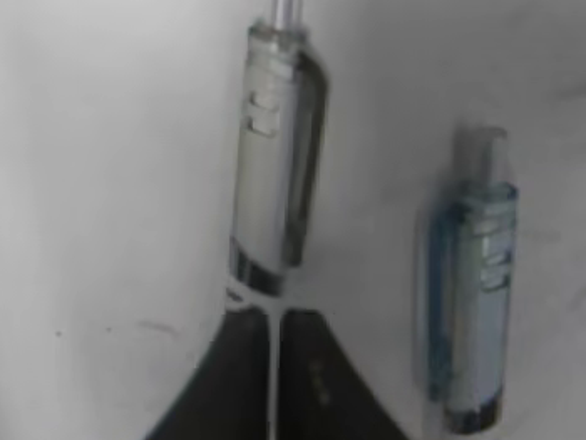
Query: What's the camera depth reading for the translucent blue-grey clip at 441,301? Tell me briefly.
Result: Approximately 0.170 meters.
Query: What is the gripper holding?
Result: Nothing clearly; its grip can't be made out
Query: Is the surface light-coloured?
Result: Yes, the surface is a pale grey-white.
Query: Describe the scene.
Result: Two pen-like objects with clear, greyish barrels lie on a pale, slightly marked surface. One has a dark brownish clip and the other a blue-grey clip. Dark gripper fingers reach in from the bottom edge, and the image is blurry.
